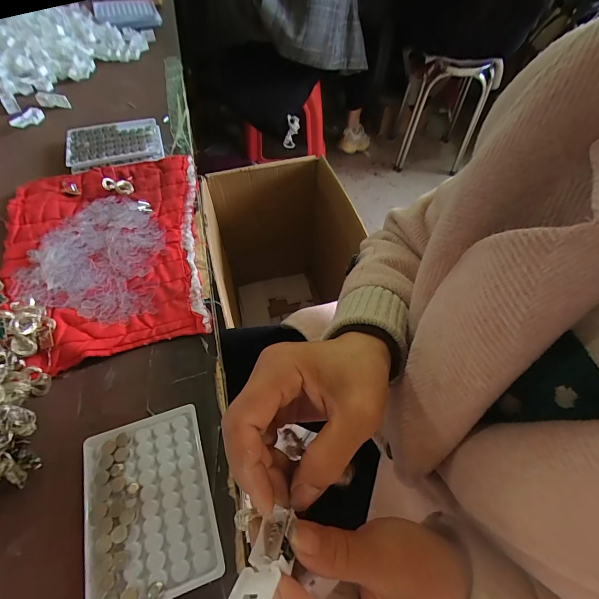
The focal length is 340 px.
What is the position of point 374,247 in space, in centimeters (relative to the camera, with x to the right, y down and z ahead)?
(7.7, -5.4, 34.6)

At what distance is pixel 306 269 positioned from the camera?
125.4 cm

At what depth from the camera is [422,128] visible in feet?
5.844

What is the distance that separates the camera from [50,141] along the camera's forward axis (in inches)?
21.61

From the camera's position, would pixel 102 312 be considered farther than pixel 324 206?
No

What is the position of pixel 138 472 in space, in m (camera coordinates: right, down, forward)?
(-0.133, 0.143, 0.281)

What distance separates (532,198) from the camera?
0.662ft

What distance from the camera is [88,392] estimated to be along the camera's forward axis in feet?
1.045

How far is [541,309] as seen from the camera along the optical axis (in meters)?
0.171

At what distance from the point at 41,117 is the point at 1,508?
603 mm

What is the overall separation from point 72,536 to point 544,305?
36.4cm

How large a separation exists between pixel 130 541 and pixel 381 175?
1675 millimetres

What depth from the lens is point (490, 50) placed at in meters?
1.275

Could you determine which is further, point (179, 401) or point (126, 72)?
point (126, 72)

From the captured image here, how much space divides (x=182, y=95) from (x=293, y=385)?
0.643m

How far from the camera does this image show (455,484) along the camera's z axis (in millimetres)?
222

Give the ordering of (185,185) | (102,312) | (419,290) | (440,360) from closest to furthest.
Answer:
(440,360) → (419,290) → (102,312) → (185,185)

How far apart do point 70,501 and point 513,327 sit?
13.72 inches

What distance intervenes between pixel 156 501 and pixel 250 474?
0.164 metres

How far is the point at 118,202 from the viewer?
452 millimetres

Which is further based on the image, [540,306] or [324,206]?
[324,206]

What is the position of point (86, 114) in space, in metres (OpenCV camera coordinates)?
(-0.371, -0.322, 0.590)

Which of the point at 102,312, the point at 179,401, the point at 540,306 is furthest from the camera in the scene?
the point at 102,312
